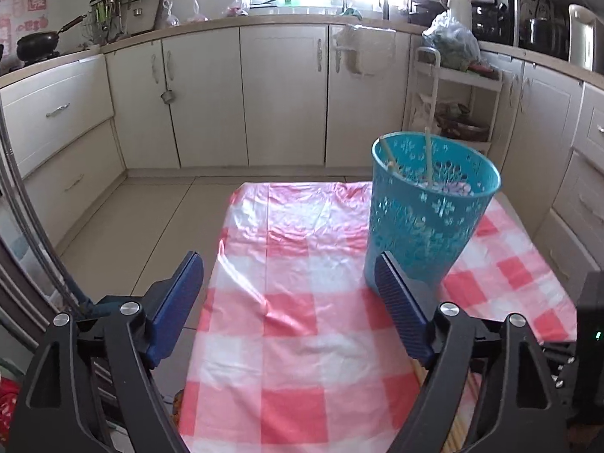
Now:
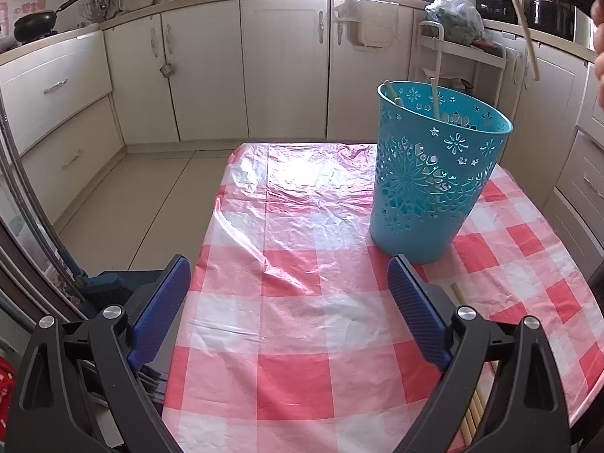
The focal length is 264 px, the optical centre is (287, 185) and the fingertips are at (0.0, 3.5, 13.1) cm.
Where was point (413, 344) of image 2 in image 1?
[400, 377]
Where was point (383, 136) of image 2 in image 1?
[377, 194]
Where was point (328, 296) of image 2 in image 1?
[323, 336]
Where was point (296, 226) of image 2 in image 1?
[294, 270]
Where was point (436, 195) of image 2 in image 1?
[425, 248]
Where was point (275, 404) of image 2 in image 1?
[277, 431]
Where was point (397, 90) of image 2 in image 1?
[391, 144]
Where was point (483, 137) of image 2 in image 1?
[469, 200]
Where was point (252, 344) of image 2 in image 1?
[255, 379]
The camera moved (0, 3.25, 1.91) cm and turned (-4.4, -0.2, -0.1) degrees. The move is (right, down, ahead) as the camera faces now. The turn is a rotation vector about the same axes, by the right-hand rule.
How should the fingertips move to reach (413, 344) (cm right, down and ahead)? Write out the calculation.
In image 1: (400, 377)
Lens distortion: too large to triangulate
Depth ≈ 17.4 cm
Right of the camera ≈ 10.6 cm
Down from the camera ≈ 13.5 cm
From the fingertips = (right, down, depth) - fingertips = (10.6, 13.5, 17.4) - (0.0, 3.5, 13.1) = (10.6, 10.0, 4.3) cm
If I closed now, would that point be between the fingertips? no
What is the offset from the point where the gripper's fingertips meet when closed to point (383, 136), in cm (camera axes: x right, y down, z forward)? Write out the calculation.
In image 1: (377, 194)
Lens distortion: too large to triangulate
Depth ≈ 21.4 cm
Right of the camera ≈ 8.2 cm
Down from the camera ≈ -4.2 cm
From the fingertips = (right, down, depth) - fingertips = (8.2, -4.2, 21.4) - (0.0, 3.5, 13.1) = (8.2, -7.7, 8.3) cm
If I closed now, would that point be between the fingertips? no
